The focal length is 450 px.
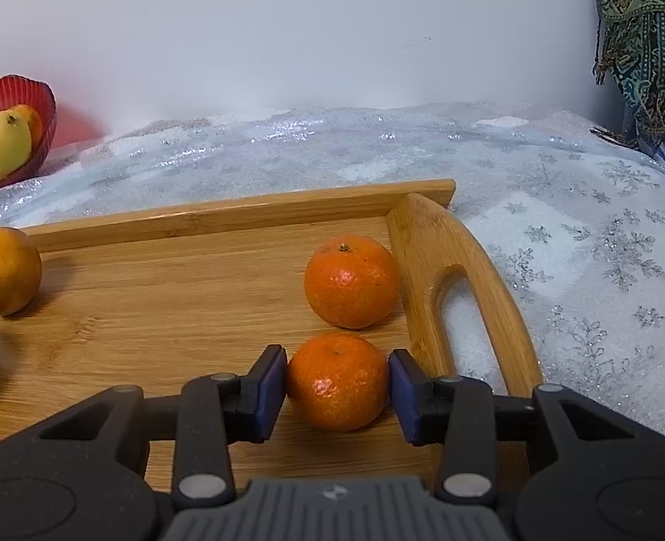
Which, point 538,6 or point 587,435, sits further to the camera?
point 538,6

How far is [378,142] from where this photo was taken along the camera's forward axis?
0.398 m

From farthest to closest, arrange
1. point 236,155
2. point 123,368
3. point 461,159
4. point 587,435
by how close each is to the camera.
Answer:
1. point 236,155
2. point 461,159
3. point 123,368
4. point 587,435

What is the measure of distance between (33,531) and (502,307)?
15.9 centimetres

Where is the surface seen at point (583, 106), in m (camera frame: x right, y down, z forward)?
(0.361, -0.231, 0.550)

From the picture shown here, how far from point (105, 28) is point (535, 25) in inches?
22.55

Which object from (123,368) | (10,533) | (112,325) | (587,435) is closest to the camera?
(10,533)

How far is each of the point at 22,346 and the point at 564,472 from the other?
0.262 m

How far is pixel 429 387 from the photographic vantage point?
0.103 m

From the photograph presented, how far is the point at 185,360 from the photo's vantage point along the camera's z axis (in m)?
0.199

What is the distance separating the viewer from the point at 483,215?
286mm

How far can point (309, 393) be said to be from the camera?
0.442 ft

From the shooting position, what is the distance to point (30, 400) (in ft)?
0.601

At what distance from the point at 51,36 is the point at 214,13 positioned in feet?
0.821

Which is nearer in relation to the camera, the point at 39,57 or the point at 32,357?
the point at 32,357

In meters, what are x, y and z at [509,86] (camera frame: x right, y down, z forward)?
(0.239, -0.246, 0.543)

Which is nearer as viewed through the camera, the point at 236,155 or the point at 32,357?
the point at 32,357

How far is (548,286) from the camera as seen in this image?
0.226 metres

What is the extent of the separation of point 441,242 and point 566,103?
491 millimetres

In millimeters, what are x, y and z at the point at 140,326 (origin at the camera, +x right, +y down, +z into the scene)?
(-98, 29, 218)

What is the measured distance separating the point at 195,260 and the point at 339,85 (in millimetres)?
386

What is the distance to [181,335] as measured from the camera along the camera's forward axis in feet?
0.693

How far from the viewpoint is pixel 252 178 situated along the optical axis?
36.0 centimetres
